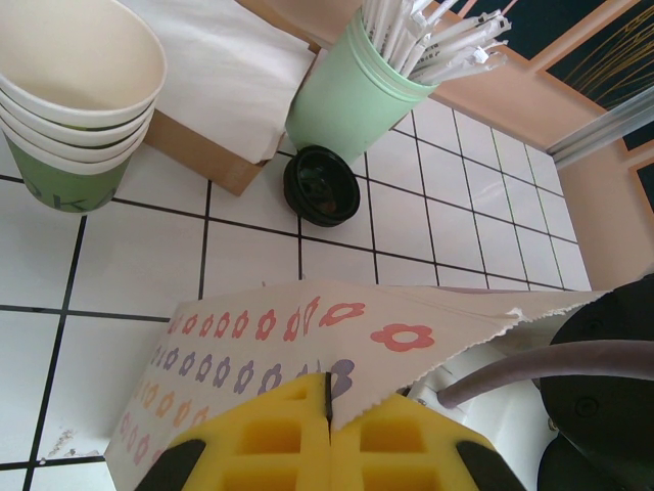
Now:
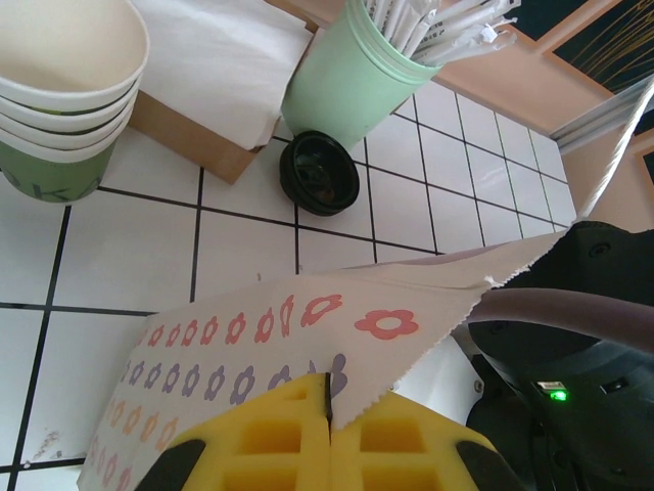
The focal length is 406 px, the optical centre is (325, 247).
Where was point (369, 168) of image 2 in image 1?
[369, 181]
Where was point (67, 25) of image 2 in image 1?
[93, 49]
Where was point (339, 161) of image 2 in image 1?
[341, 174]
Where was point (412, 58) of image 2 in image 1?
[409, 78]
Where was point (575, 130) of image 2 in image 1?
[571, 145]
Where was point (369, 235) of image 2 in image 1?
[369, 246]
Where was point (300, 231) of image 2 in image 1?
[303, 241]
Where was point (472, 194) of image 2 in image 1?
[470, 207]
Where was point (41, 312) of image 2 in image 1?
[57, 316]
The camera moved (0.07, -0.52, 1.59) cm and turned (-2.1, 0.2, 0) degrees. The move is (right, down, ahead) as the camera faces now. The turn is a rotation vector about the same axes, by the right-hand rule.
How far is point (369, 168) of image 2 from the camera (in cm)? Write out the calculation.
In image 1: (369, 181)
Lens distortion: small
Corrected for the turn = (369, 181) rotated by (2.1, -0.2, 0) degrees = (368, 166)
Shift in y = 166 - 168 = -2 px, too small to triangulate
Estimated depth: about 50.1 cm
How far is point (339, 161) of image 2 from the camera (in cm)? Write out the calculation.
In image 1: (341, 174)
Lens distortion: small
Corrected for the turn = (341, 174) rotated by (2.1, -0.2, 0) degrees = (340, 159)
Shift in y = 159 - 161 = -2 px, too small to triangulate
Estimated depth: about 44.2 cm
